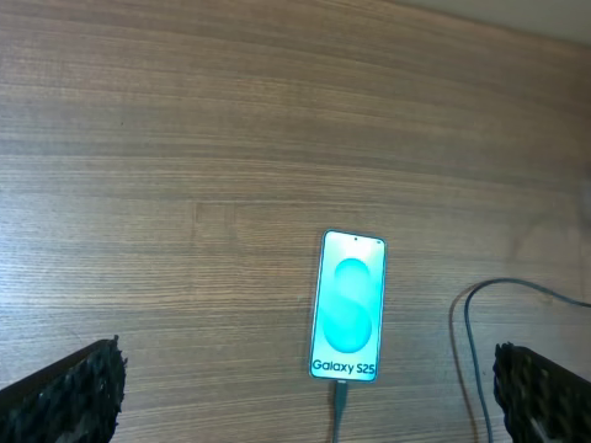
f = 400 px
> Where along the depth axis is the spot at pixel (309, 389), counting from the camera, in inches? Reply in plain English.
The spot at pixel (309, 389) sits 15.0 inches from the camera.
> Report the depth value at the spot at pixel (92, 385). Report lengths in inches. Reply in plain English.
The distance from the camera to the spot at pixel (92, 385) is 3.4 inches.
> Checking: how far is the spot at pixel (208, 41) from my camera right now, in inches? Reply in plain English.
The depth of the spot at pixel (208, 41) is 17.2 inches.
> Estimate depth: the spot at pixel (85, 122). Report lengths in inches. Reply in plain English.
The depth of the spot at pixel (85, 122) is 15.3 inches.
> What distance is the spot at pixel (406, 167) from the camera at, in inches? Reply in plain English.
Measured from the camera, the spot at pixel (406, 167) is 18.1 inches away.
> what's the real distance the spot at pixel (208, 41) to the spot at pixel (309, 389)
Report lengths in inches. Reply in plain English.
In the real scene, the spot at pixel (208, 41) and the spot at pixel (309, 389) are separated by 14.8 inches, point to point.
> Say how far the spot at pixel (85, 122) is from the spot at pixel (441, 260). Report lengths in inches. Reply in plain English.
The 3D distance between the spot at pixel (85, 122) and the spot at pixel (441, 260) comes to 15.5 inches.
